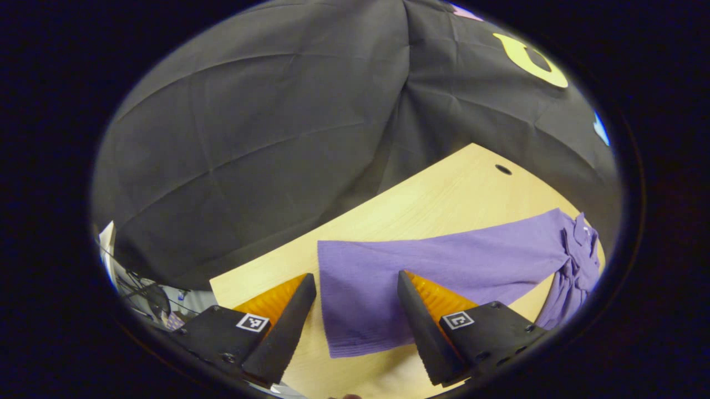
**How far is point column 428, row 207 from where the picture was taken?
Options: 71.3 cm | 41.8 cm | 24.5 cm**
24.5 cm

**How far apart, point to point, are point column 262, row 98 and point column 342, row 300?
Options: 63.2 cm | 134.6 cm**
63.2 cm

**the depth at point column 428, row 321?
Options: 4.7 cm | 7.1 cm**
7.1 cm

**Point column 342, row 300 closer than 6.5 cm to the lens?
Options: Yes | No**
No

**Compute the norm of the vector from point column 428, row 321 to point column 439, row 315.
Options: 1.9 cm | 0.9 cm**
0.9 cm

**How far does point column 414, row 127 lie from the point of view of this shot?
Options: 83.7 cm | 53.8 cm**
83.7 cm

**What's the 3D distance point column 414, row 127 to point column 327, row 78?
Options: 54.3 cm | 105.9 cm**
54.3 cm

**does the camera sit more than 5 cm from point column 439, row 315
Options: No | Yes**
Yes

